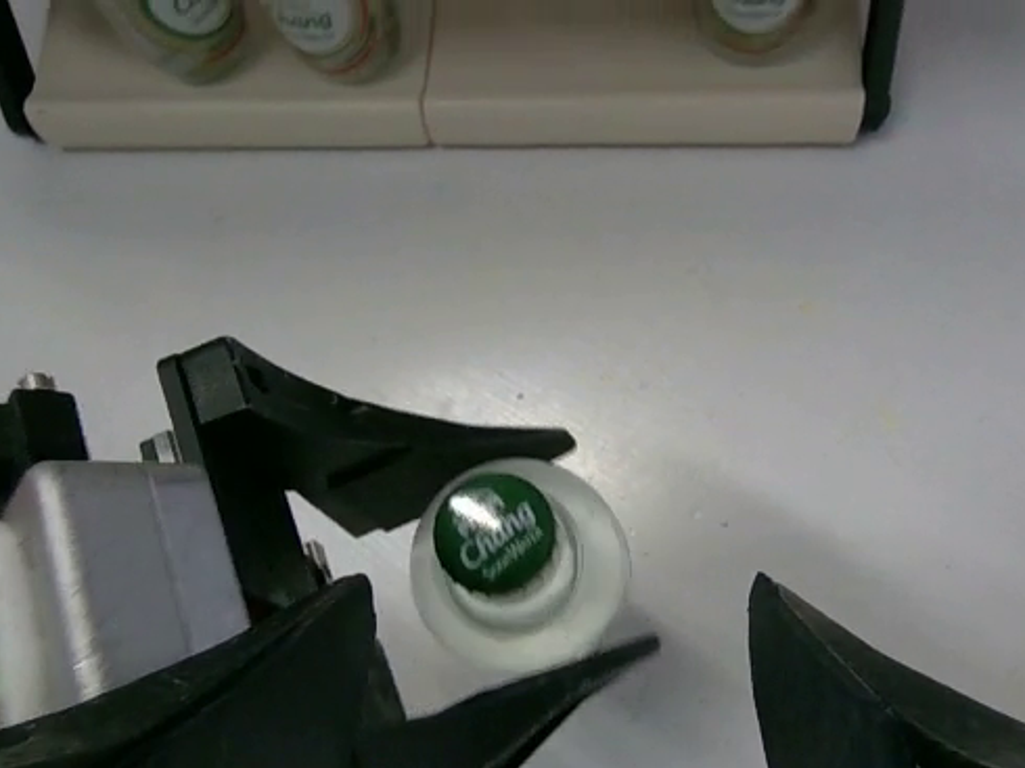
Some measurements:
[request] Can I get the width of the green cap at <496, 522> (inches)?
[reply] 1 inch
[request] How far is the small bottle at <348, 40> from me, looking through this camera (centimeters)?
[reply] 41 centimeters
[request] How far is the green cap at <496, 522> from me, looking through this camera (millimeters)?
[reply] 178 millimeters
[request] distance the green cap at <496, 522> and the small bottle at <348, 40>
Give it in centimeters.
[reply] 34 centimeters
